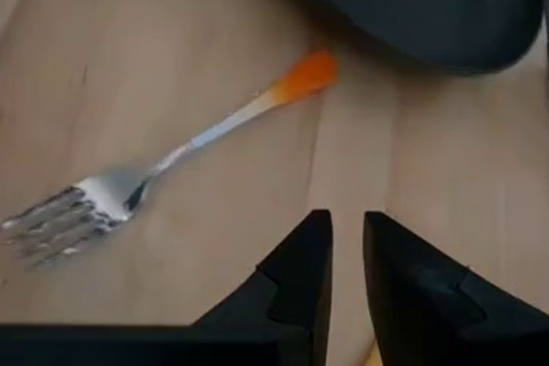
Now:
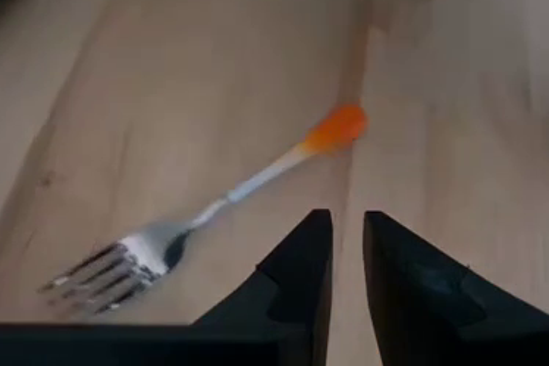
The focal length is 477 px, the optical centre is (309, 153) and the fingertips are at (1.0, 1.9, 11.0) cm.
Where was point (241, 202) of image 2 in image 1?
[205, 148]
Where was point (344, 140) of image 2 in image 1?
[313, 89]
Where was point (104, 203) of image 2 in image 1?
[59, 144]
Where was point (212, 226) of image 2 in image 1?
[175, 171]
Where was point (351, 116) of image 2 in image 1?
[322, 65]
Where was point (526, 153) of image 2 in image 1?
[493, 110]
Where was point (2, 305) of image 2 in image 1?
out of view
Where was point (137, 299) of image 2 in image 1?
[95, 244]
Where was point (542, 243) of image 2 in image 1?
[503, 199]
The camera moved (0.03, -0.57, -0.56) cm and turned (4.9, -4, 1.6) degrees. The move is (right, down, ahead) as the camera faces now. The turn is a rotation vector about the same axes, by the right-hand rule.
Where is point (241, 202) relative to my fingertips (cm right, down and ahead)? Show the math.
In image 1: (205, 148)
Lens distortion: small
Without the rotation = (205, 148) rotated by (-4.9, 4, -1.6) degrees = (240, 191)
Parallax in y = 191 - 202 = -11 px
Pixels from centre = 191 - 153 = 38 px
Depth = (focal length * move down - pixels from centre * move ahead) / parallax = (477 * (-0.57) - 38 * (-0.56)) / (-11) = (-271.89 - (-21.28)) / (-11) = -250.61 / (-11) = 22.8 cm
Right of the camera = (x - centre x) * depth / focal length = (241 - 309) * 22.8 / 477 = -3.3 cm
Down from the camera = (y - centre y) * depth / focal length = (202 - 153) * 22.8 / 477 = 2.3 cm
Offset = (right, down, depth) - fingertips = (-3.3, 2.3, 22.8) - (1.0, 1.9, 11.0) = (-4.3, 0.4, 11.8) cm
If I closed now, would that point be between the fingertips? no
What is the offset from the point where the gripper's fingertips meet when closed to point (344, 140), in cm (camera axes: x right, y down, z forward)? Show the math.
In image 1: (313, 89)
Lens distortion: small
Without the rotation = (313, 89) rotated by (-4.9, 4, -1.6) degrees = (345, 129)
Parallax in y = 129 - 140 = -11 px
Pixels from centre = 129 - 153 = -24 px
Depth = (focal length * move down - pixels from centre * move ahead) / parallax = (477 * (-0.57) - (-24) * (-0.56)) / (-11) = (-271.89 - 13.44) / (-11) = -285.33 / (-11) = 25.9 cm
Right of the camera = (x - centre x) * depth / focal length = (344 - 309) * 25.9 / 477 = 1.9 cm
Down from the camera = (y - centre y) * depth / focal length = (140 - 153) * 25.9 / 477 = -0.7 cm
Offset = (right, down, depth) - fingertips = (1.9, -0.7, 25.9) - (1.0, 1.9, 11.0) = (0.9, -2.6, 14.9) cm
If I closed now, would that point be between the fingertips? no
